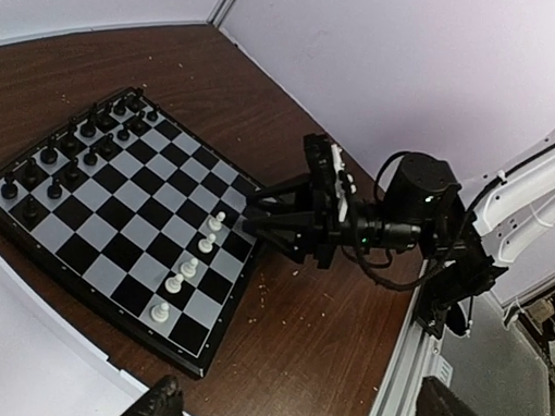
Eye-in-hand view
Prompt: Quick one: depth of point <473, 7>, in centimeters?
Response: That's 56.8 cm.

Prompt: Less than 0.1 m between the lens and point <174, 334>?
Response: no

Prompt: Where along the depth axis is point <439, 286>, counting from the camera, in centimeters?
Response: Maybe 58.3 cm.

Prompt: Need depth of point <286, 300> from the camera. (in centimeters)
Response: The depth is 43.1 cm.

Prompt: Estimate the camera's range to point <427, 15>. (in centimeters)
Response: Somewhere near 62.1 cm.

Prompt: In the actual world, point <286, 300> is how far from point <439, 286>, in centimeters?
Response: 31.0 cm or so.

